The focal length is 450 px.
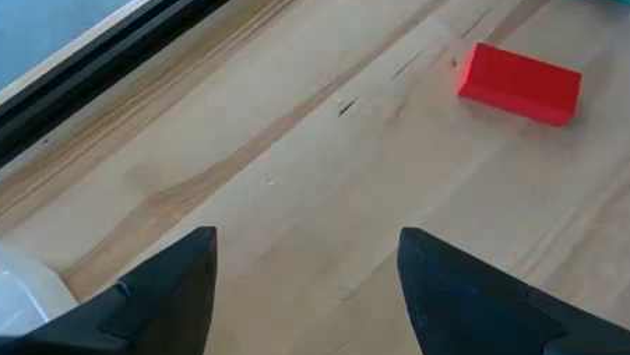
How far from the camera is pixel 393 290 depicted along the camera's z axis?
23.6 centimetres

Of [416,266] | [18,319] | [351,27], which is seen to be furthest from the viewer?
[351,27]

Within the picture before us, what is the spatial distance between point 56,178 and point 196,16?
0.13 meters

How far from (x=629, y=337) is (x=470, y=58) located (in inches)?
9.06

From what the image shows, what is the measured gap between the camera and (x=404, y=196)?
0.828ft

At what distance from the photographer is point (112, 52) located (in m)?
0.26

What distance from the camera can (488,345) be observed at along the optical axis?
0.07 m

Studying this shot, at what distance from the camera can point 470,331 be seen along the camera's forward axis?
0.260 feet

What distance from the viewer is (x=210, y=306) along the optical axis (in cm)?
9.6

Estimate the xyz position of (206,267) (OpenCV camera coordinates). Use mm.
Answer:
(-21, 18, 87)

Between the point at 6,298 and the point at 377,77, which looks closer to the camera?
the point at 6,298

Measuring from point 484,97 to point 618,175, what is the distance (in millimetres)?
84

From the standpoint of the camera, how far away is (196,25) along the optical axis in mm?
283

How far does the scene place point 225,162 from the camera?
253 mm

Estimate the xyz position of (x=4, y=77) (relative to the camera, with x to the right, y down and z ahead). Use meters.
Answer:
(-0.906, -0.292, 1.233)

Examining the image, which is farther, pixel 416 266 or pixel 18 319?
pixel 18 319

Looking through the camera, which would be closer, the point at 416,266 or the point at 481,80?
the point at 416,266

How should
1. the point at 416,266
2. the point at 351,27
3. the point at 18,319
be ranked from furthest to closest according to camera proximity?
the point at 351,27 → the point at 18,319 → the point at 416,266

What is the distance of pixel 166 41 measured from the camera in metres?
0.28

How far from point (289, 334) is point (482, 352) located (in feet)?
0.53

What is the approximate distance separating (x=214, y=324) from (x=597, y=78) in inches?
10.38

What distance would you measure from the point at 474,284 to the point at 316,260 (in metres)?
0.16

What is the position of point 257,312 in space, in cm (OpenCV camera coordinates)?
(-2.9, 6.8, 22.8)
